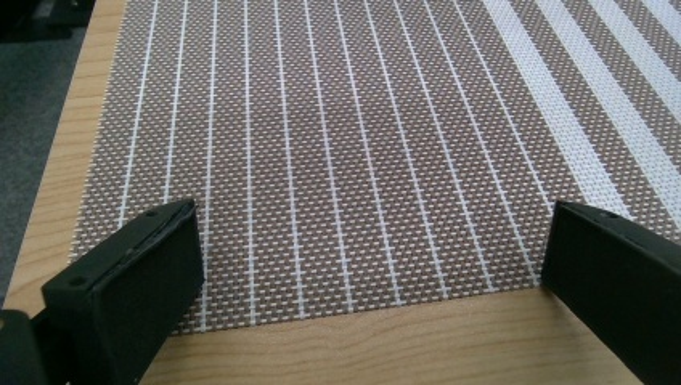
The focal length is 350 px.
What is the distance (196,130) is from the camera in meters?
0.119

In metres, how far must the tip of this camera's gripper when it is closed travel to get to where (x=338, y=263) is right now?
0.022

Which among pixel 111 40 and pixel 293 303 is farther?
pixel 111 40

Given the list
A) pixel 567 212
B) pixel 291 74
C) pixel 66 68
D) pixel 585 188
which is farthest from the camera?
pixel 66 68

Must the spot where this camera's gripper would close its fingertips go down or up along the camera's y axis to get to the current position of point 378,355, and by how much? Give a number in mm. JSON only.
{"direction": "down", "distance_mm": 34}

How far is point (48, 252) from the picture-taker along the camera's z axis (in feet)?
0.327

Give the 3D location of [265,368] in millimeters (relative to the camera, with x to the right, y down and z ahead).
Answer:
(-19, 44, 86)

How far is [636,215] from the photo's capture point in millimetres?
104

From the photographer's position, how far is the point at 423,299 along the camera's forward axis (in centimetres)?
9.4

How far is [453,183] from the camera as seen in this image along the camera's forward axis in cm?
10.9

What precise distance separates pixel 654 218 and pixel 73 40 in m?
1.278

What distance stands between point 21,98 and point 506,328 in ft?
3.876

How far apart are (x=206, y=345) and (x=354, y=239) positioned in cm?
4.8

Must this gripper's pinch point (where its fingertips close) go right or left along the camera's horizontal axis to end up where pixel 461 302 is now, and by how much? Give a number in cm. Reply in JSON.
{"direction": "right", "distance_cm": 2.3}

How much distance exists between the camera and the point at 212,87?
127 millimetres

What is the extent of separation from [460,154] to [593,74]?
0.067 metres

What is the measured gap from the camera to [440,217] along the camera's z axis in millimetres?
104

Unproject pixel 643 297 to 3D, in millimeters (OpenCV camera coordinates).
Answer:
(54, 19, 61)

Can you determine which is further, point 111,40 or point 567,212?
point 111,40

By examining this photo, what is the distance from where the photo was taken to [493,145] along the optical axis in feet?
0.380

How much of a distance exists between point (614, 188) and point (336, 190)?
0.087m

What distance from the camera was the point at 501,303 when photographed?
93 millimetres

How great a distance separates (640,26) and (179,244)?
18.9 centimetres

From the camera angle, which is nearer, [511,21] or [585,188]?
[585,188]

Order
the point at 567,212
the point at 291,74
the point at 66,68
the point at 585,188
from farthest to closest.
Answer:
the point at 66,68 > the point at 291,74 > the point at 585,188 > the point at 567,212

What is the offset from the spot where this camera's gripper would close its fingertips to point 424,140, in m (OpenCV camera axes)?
(0.019, -0.025, 0.003)

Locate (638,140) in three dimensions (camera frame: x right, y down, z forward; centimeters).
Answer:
(10.0, -1.8, 11.7)
